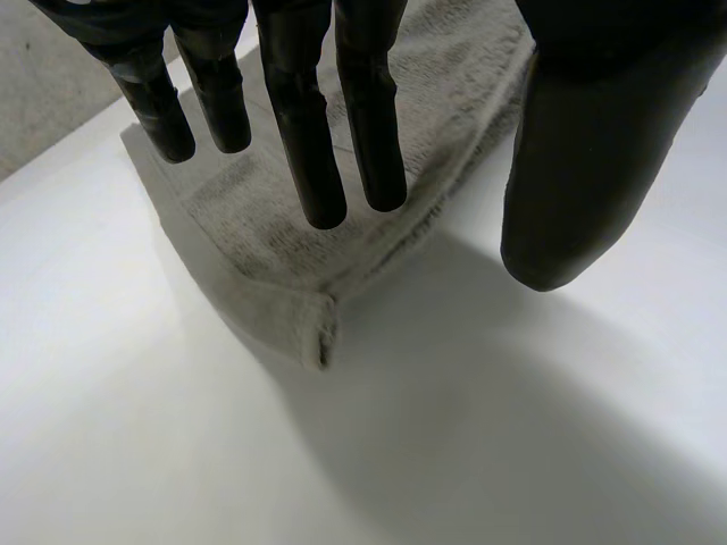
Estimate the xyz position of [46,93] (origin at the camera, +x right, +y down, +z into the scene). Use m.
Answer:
(-0.411, -0.236, 0.570)

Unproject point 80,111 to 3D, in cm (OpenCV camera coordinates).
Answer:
(-38.5, -22.3, 59.8)

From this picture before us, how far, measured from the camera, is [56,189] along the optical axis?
1.342 ft

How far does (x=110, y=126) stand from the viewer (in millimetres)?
524

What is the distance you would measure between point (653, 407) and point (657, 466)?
0.02 meters

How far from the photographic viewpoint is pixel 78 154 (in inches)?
19.29

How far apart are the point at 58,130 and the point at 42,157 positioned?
4.9 centimetres

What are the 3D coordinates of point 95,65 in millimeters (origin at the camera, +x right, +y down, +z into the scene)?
(-356, -280, 585)

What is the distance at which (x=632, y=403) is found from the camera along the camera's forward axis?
5.72 inches

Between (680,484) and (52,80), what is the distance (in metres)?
0.73

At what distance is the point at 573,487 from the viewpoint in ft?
0.44

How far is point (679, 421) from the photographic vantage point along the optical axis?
139 millimetres

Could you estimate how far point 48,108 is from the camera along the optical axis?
0.58m

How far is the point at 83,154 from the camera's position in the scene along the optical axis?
1.556 ft

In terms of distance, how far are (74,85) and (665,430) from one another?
2.353 feet

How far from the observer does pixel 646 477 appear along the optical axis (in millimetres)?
132
